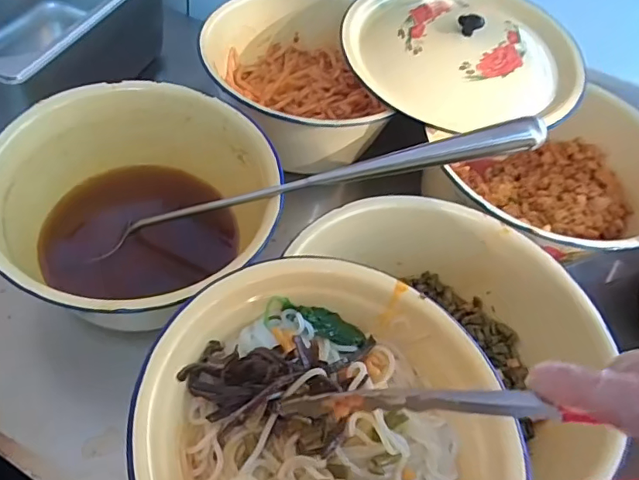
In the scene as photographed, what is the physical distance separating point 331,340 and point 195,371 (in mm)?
85

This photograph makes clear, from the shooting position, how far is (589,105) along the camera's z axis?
58.0 centimetres

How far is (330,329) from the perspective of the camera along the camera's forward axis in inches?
12.63

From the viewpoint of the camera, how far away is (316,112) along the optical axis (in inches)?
22.48

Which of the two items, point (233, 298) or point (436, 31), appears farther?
point (436, 31)

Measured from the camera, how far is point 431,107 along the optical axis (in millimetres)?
509

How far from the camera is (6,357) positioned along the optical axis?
41.2 centimetres

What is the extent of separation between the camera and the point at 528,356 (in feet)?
1.486

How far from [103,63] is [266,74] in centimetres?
21.5

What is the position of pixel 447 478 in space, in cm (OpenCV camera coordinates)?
(6.6, 12.6, 28.4)

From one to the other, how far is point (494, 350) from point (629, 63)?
4.867 ft

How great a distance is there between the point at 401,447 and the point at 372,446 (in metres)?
0.016

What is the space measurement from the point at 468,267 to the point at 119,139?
36.1 centimetres

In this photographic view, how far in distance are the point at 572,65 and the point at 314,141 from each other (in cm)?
27.7

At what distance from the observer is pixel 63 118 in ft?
1.437

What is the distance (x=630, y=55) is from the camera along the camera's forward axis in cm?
156.9

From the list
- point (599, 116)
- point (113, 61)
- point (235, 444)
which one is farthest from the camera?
point (113, 61)

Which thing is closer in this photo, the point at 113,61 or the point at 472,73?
the point at 472,73

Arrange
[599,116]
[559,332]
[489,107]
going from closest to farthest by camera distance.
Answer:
1. [559,332]
2. [489,107]
3. [599,116]

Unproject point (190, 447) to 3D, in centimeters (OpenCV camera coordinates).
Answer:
(-7.1, 11.4, 27.2)

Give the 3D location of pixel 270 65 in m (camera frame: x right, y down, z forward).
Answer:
(-0.065, -0.226, 0.645)

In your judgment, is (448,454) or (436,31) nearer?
(448,454)

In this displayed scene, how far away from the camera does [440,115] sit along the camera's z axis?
19.95 inches
